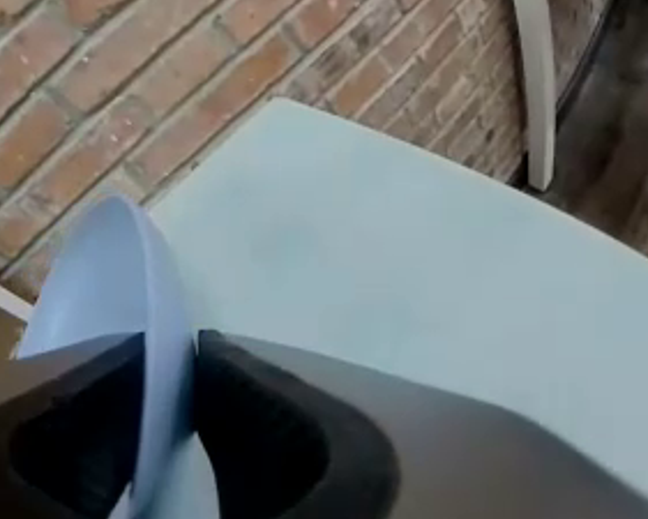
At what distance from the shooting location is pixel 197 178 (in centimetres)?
35.7

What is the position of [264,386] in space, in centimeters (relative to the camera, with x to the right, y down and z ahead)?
(-1.3, 3.0, 8.5)

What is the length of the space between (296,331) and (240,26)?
30.5cm

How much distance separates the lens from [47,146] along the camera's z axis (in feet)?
0.833

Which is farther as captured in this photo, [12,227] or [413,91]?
[413,91]

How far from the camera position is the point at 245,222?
0.302m

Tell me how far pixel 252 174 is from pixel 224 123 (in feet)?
0.298

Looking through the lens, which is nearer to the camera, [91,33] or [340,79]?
[91,33]

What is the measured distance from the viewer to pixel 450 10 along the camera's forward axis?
0.506 m

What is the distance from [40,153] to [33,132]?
0.077 feet

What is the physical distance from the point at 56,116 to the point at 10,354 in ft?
0.916

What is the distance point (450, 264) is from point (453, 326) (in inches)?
1.44

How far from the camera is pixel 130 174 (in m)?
0.328

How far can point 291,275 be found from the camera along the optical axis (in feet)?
0.856

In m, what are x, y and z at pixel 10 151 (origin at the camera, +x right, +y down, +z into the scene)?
(-0.294, -0.090, 0.232)

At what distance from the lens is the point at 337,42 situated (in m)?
0.402

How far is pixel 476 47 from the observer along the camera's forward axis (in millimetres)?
596

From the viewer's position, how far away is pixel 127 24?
23.9 centimetres

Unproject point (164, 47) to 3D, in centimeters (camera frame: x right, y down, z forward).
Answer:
(-14.4, -20.6, 27.4)

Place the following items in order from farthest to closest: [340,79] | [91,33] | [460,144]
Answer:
[460,144] → [340,79] → [91,33]

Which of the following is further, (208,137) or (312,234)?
(208,137)

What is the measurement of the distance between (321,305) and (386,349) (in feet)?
0.166

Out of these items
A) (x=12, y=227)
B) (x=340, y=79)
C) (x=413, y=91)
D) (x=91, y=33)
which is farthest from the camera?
(x=413, y=91)
